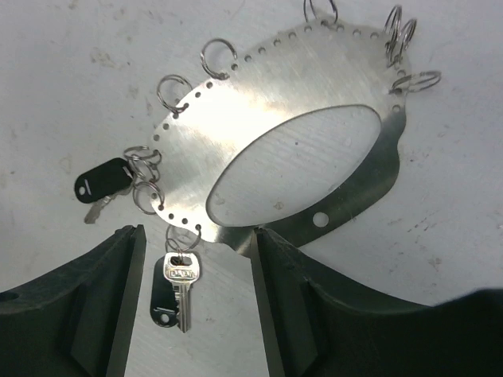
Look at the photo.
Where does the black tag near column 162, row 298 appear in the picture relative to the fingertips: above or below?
Below

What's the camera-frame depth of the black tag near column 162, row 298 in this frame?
23.3 centimetres

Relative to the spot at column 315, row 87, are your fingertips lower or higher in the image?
Lower

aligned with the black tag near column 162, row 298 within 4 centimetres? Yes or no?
No

